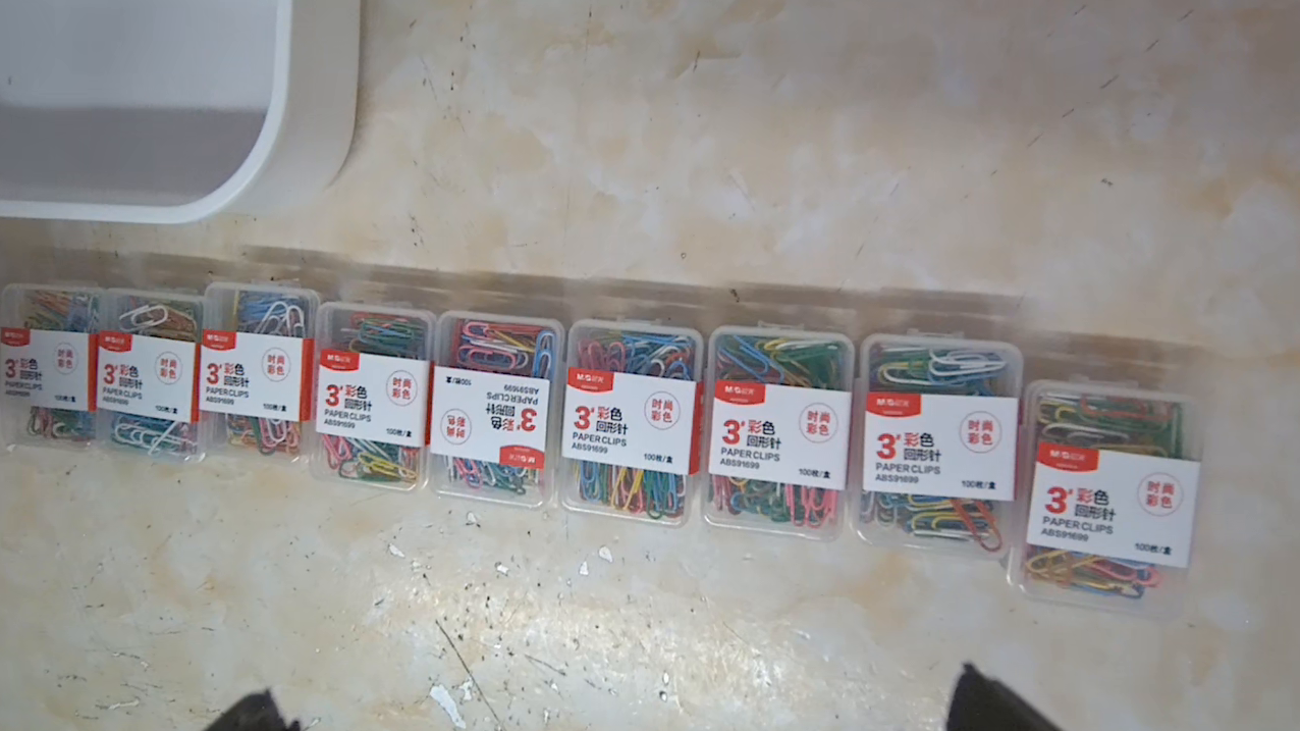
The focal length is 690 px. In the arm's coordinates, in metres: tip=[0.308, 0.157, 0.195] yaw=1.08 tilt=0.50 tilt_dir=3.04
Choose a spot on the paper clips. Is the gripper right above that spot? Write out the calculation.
Paper clips: pixel (596, 425)
Spot straight below the gripper: (714, 487)
Error right in the image ~ -0.043 m
Error up in the image ~ 0.020 m
Image right, in the arm's axes = (cos(yaw), sin(yaw)) = (cos(1.08), sin(1.08)) = (0.471, 0.882)
Image up, in the arm's axes = (-sin(yaw), cos(yaw)) = (-0.882, 0.471)
Move = error right * image right + error up * image up = -0.043 * (0.471, 0.882) + 0.020 * (-0.882, 0.471) = (-0.038, -0.029) m
New position = tip + move = (0.308, 0.157) + (-0.038, -0.029) = (0.270, 0.128) m
Length of the move = sqrt((-0.038)**2 + (-0.029)**2) = 0.048 m
Lined up (within 0.02 m)? 0.048 >= 0.02, so no
